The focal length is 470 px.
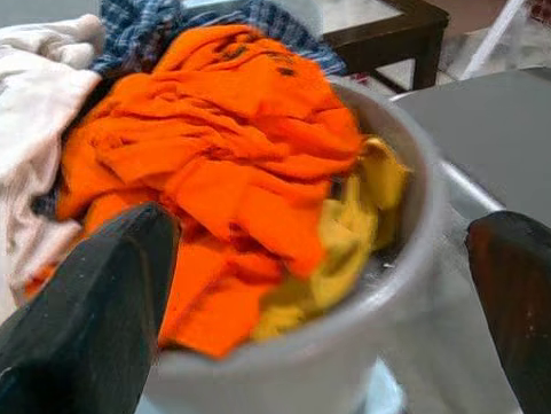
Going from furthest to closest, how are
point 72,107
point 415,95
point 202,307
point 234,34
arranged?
point 415,95 → point 234,34 → point 72,107 → point 202,307

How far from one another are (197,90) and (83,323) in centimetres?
26.3

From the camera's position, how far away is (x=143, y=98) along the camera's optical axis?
28.5 centimetres

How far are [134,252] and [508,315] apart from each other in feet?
0.226

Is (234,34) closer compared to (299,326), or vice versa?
(299,326)

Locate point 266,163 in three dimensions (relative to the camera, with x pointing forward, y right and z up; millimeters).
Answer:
(315, -6, 30)

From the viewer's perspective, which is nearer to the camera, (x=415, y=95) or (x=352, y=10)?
(x=415, y=95)

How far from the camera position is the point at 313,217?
1.067ft

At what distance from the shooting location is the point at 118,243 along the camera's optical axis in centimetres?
7.6

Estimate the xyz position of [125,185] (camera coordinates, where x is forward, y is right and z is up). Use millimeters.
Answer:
(267, -86, 13)

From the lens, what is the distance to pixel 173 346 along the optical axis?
25.0cm

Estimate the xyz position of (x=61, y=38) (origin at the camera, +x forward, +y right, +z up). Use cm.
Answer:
(33.7, -15.4, 12.1)

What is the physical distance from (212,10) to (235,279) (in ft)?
1.048

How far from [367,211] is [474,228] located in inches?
11.90

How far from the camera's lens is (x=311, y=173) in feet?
1.138

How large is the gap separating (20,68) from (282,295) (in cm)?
21.9

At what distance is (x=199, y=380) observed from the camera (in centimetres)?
23.7

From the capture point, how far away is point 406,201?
0.379 m

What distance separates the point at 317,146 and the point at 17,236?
214mm

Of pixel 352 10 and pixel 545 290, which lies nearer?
pixel 545 290

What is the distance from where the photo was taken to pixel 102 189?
266 millimetres

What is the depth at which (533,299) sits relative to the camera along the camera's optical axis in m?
0.076

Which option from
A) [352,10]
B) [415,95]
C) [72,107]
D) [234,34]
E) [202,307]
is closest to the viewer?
[202,307]
